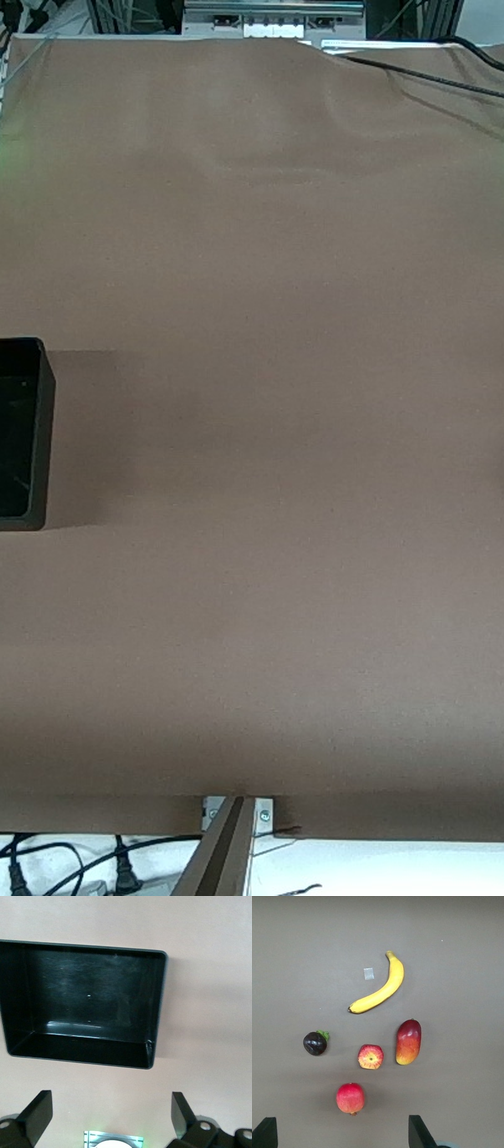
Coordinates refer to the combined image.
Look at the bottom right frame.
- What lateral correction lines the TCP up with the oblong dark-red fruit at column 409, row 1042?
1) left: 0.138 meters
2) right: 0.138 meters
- 2
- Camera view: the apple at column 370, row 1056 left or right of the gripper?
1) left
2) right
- 2
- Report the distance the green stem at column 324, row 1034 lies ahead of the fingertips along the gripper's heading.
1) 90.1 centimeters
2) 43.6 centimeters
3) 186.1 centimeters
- 2
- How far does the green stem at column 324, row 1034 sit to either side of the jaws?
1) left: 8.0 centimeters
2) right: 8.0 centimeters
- 1
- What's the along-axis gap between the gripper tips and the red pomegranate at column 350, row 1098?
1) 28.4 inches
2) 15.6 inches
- 2
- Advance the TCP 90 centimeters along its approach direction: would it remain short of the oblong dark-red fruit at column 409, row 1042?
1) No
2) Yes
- 1
